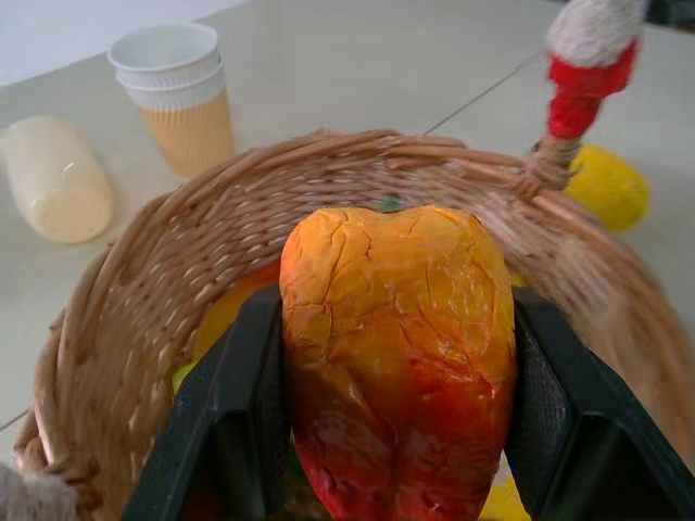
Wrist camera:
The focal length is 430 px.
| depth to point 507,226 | 19.2 centimetres |
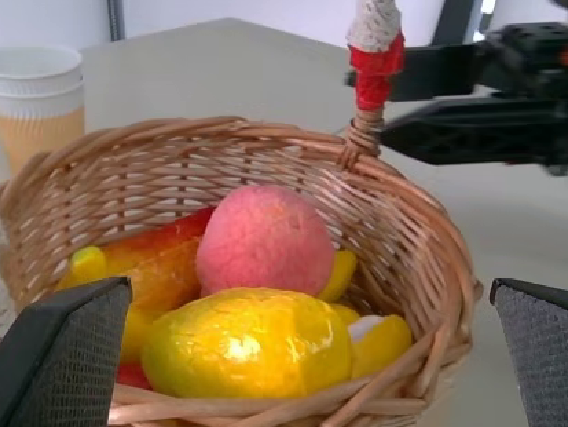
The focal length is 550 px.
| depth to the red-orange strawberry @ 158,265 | 25.5 centimetres |
